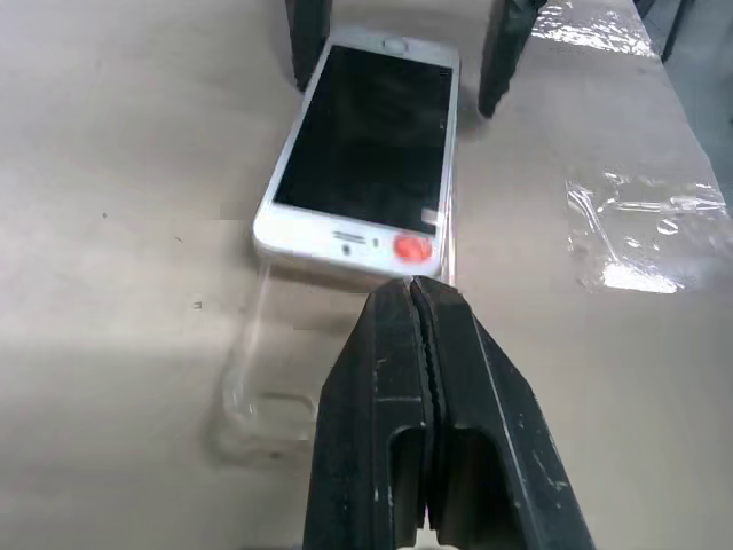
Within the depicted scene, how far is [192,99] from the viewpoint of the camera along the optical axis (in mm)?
171

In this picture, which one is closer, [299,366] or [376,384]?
[376,384]

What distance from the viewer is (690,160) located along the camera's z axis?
7.28 inches

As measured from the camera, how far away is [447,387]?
62 millimetres

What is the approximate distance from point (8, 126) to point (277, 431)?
14.2 centimetres

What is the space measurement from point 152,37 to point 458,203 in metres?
0.15

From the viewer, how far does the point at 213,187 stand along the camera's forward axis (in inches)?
5.90

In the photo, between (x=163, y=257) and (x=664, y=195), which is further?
(x=664, y=195)

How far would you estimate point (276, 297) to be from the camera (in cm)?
12.9

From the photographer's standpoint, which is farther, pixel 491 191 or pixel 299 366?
pixel 491 191

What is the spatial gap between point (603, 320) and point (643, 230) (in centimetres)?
4.6

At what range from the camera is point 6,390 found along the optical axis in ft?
0.35

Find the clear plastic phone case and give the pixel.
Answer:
[275,395]

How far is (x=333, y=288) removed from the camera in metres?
0.13

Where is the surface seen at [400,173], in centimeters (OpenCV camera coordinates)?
(1.0, -3.3, 14.3)

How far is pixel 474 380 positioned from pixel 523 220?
0.11 meters

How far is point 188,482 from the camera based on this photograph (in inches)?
3.92

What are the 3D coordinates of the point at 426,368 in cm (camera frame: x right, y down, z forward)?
(0.9, 1.3, 6.6)

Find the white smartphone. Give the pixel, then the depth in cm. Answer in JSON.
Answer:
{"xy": [364, 160], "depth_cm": 14.5}
